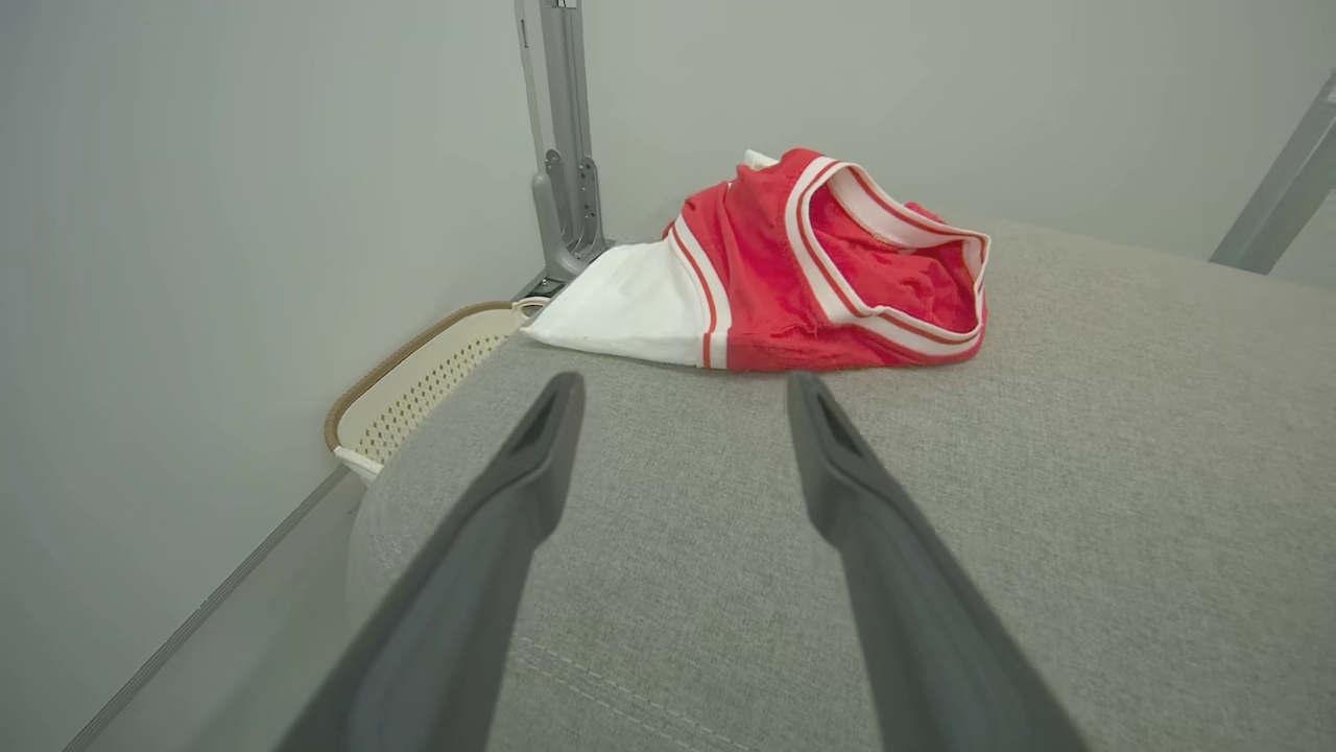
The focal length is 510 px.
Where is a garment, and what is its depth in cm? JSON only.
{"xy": [815, 272], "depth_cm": 27.6}
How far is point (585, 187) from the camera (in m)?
0.98
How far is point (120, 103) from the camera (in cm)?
32.3
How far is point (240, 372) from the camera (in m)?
0.45
